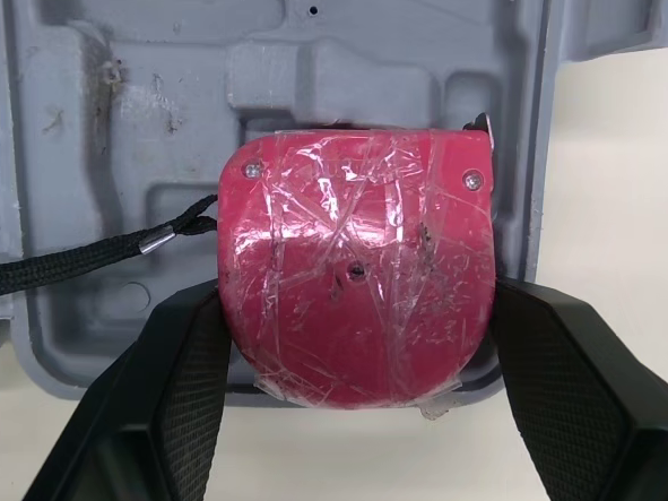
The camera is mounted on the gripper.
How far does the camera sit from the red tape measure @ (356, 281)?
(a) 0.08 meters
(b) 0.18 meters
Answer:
a
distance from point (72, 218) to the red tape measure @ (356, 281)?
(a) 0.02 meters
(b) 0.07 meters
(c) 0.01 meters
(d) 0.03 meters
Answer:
b
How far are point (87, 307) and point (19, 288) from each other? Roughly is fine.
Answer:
0.02 meters
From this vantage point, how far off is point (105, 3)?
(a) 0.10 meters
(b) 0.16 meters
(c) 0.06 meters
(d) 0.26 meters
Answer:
a
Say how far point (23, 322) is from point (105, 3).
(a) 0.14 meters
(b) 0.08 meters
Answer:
b
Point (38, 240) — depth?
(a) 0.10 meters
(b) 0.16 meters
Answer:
a
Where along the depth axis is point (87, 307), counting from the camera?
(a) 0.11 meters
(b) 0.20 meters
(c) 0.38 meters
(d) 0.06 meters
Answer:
a
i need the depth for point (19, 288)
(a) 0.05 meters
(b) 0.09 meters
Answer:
b
